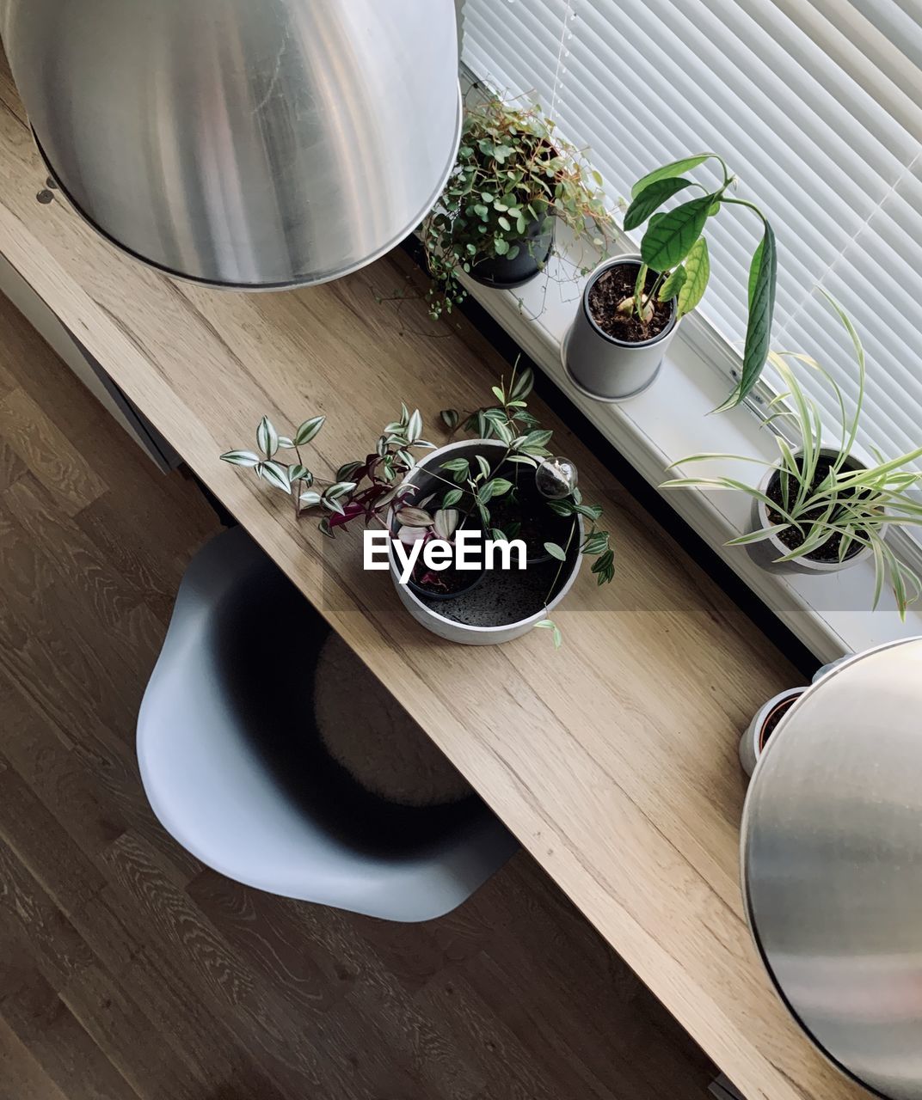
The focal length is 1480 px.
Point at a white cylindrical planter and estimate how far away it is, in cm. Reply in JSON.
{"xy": [447, 621], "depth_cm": 165.2}
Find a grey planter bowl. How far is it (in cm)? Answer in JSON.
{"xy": [496, 586], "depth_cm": 173.9}
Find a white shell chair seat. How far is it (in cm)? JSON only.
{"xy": [279, 758], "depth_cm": 201.9}
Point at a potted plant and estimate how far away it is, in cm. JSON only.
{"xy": [456, 505], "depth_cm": 173.4}
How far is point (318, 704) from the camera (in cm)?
211.0
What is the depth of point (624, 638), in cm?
179.0
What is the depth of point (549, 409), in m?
1.897
